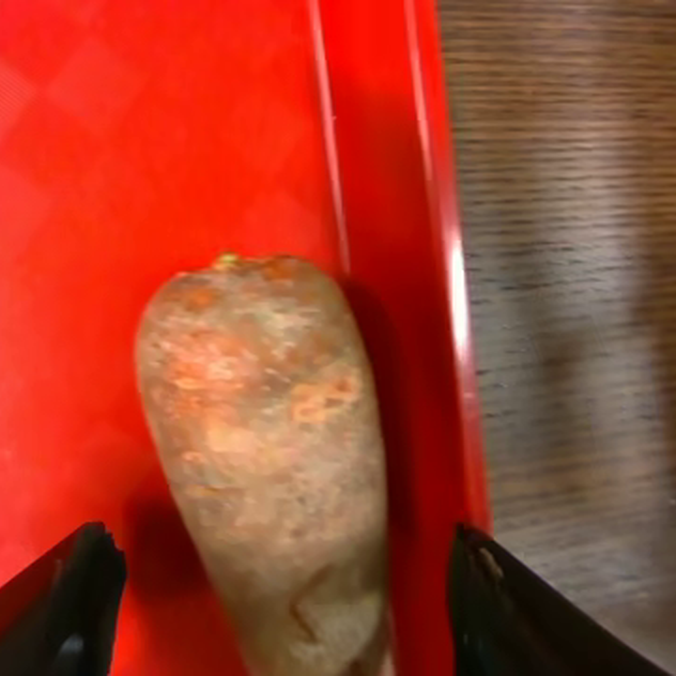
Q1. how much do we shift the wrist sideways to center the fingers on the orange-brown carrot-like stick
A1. About 0.1 cm to the left, I think.

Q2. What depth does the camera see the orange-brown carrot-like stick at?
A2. 7.4 cm from the camera.

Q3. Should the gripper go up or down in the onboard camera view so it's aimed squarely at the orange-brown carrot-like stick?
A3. Go up to aim at the orange-brown carrot-like stick.

